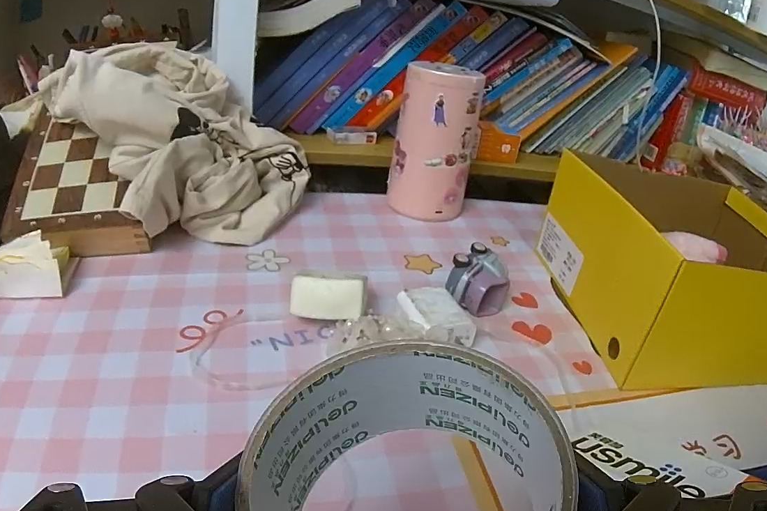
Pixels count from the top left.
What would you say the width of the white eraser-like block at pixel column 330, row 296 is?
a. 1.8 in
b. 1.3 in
b

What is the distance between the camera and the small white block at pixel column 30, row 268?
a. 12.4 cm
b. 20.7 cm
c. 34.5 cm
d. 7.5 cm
c

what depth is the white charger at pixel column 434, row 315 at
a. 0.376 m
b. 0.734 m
a

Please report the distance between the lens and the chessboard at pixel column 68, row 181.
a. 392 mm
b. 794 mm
a

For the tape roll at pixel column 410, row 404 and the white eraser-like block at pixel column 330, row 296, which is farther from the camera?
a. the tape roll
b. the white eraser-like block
b

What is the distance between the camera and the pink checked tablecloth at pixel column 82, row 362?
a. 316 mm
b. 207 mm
a

